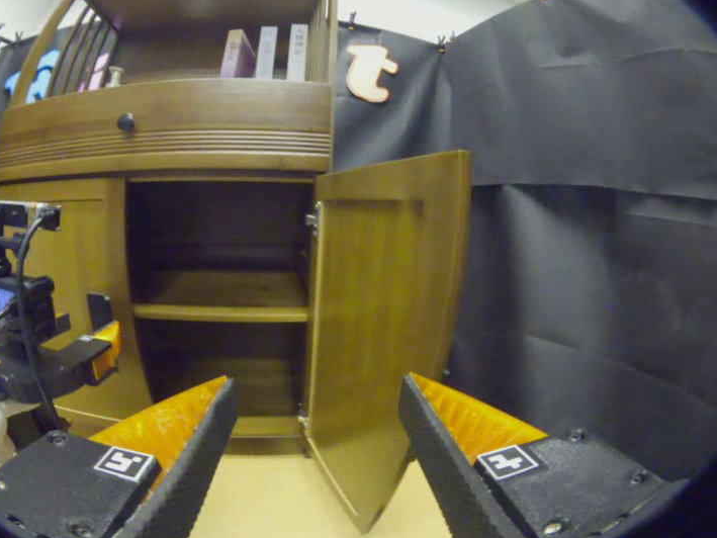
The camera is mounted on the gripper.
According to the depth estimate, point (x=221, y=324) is 0.763 meters from the camera.
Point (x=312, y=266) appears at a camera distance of 0.443 meters.
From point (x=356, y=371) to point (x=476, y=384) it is 0.829 meters.
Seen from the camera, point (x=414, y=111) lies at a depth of 1.034 meters.
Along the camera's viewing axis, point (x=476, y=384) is 0.973 meters out.
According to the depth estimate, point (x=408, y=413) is 0.137 meters from the camera.
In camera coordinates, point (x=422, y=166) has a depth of 0.210 meters.
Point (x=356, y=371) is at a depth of 0.325 meters.
